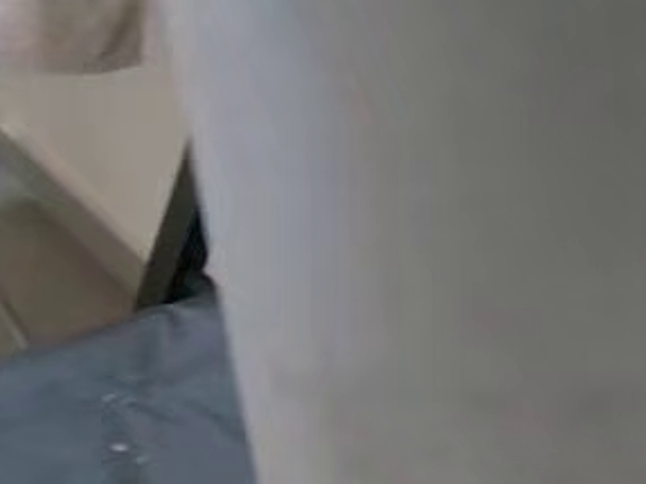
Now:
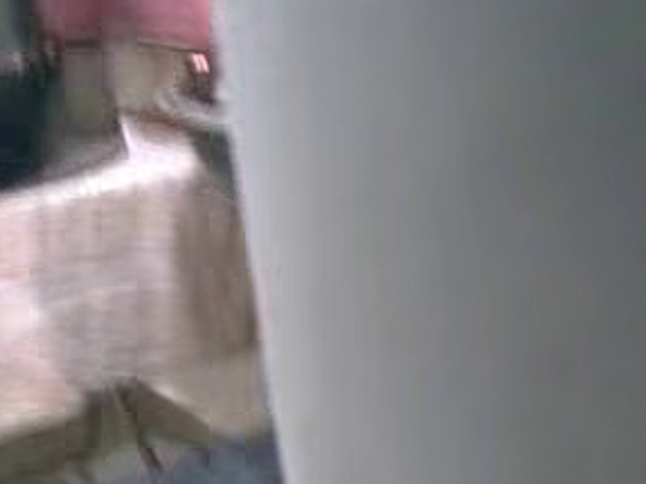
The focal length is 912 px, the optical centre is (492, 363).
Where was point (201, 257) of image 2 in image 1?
out of view
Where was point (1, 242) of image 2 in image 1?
out of view
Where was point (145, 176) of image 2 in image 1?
out of view
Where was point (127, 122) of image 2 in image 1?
out of view
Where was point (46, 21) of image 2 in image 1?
out of view
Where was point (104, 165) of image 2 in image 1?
out of view
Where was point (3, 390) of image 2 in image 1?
out of view
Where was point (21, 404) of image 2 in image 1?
out of view
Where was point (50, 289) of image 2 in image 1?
out of view
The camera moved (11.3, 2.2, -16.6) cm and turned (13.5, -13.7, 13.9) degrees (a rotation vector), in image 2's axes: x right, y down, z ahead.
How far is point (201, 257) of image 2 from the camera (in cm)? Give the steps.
Match in image 1: out of view, so can't triangulate
Depth ≈ 93.6 cm
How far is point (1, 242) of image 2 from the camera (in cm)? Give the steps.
Match in image 1: out of view, so can't triangulate
Depth ≈ 79.1 cm
